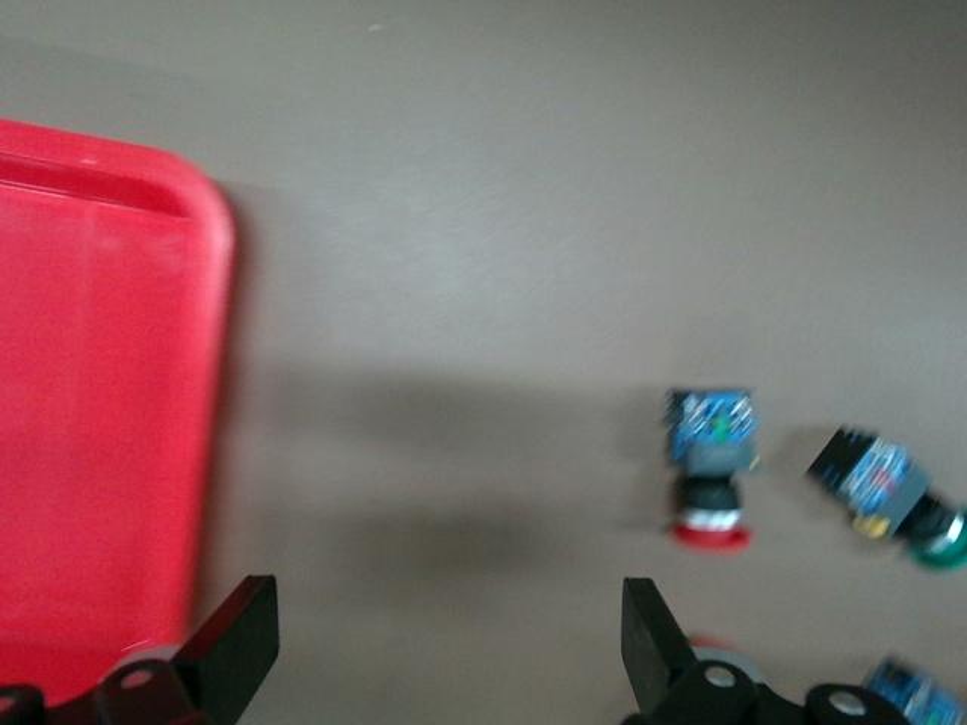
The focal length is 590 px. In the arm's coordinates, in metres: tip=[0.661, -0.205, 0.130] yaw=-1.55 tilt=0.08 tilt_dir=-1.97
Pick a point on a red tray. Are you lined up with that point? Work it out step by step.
Red tray: pixel (115, 233)
Spot straight below the gripper: (449, 459)
Error right in the image ≈ -0.156 m
Error up in the image ≈ 0.115 m
Image right, in the arm's axes = (cos(yaw), sin(yaw)) = (cos(-1.55), sin(-1.55)) = (0.021, -1.000)
Image up, in the arm's axes = (-sin(yaw), cos(yaw)) = (1.000, 0.021)
Move = error right × image right + error up × image up = -0.156 × (0.021, -1.000) + 0.115 × (1.000, 0.021) = (0.112, 0.158) m
New position = tip + move = (0.661, -0.205) + (0.112, 0.158) = (0.773, -0.047) m
Length of the move = √(0.112² + 0.158²) = 0.194 m
Lined up (within 0.02 m)? 0.194 ≥ 0.02, so no
